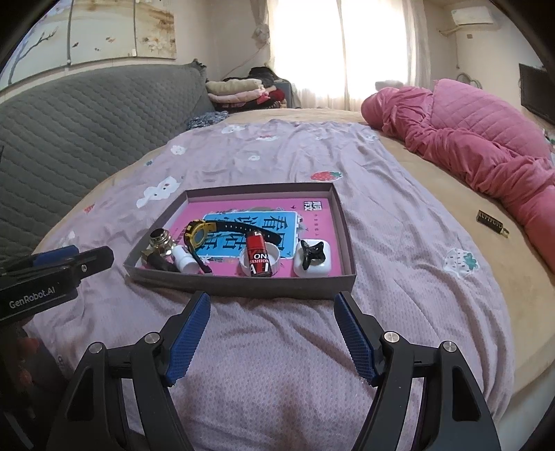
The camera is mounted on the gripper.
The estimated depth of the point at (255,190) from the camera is 402 mm.
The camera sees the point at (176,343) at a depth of 71 mm.
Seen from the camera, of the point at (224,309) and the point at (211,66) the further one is the point at (211,66).
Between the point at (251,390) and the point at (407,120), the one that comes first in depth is the point at (251,390).
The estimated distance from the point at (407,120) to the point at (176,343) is 962 mm.
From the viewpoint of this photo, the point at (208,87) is 1532 mm away.
